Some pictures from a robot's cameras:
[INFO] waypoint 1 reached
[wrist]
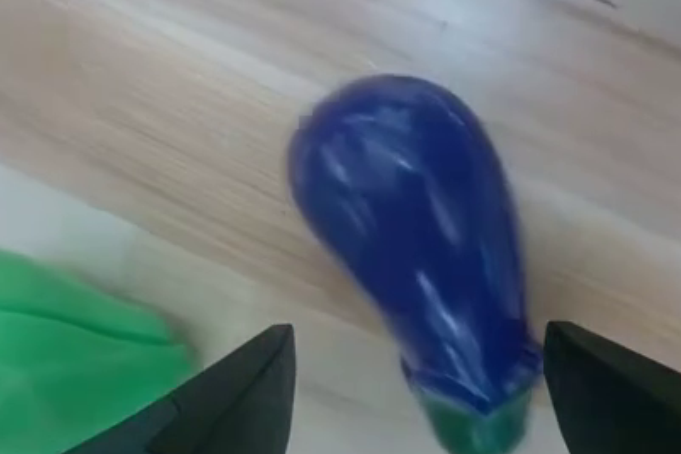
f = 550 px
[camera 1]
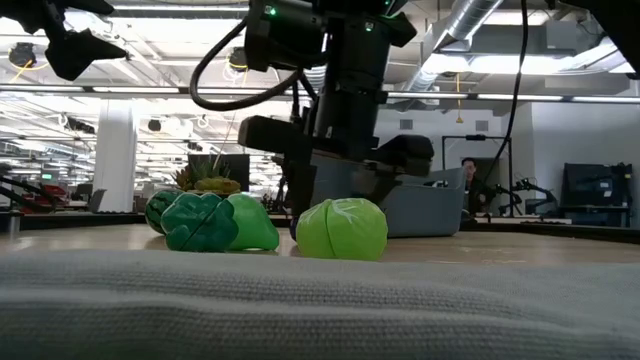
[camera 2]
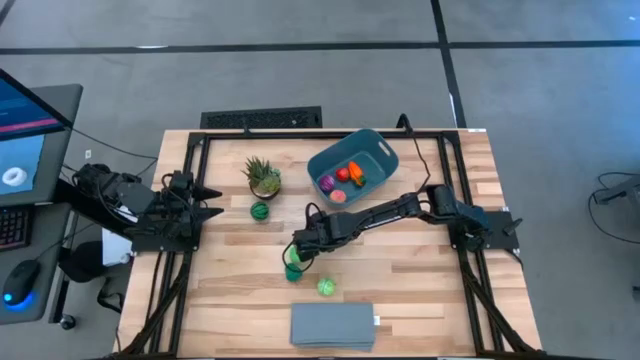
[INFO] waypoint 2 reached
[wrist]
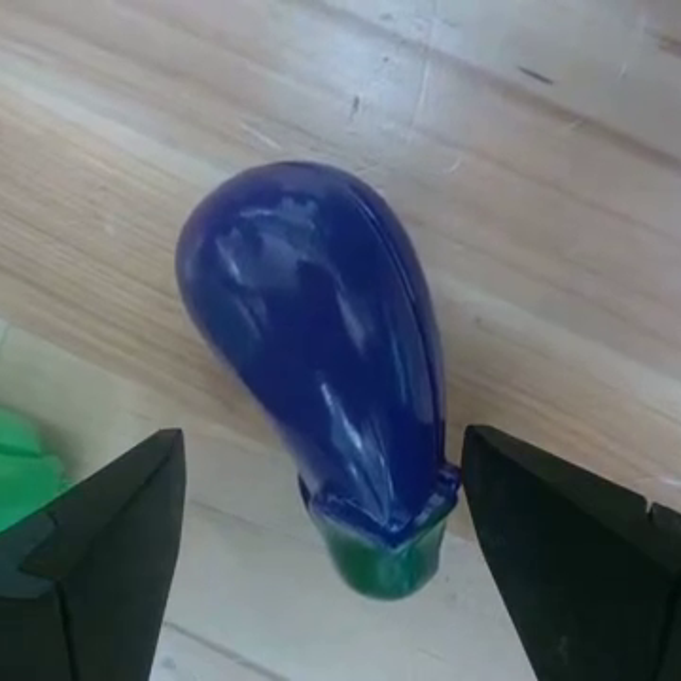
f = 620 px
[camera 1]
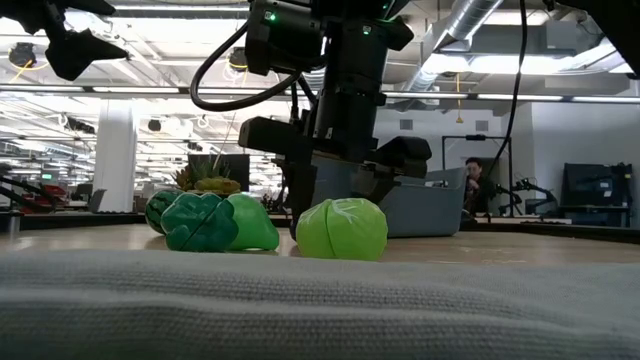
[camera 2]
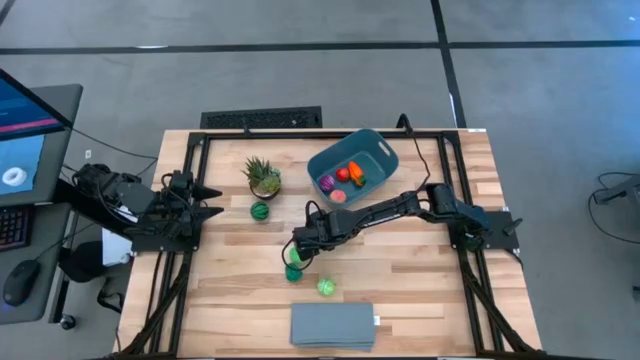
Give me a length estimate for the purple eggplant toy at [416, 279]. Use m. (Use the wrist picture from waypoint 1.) 0.062 m
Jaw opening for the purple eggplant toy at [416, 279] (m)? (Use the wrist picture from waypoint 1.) 0.028 m
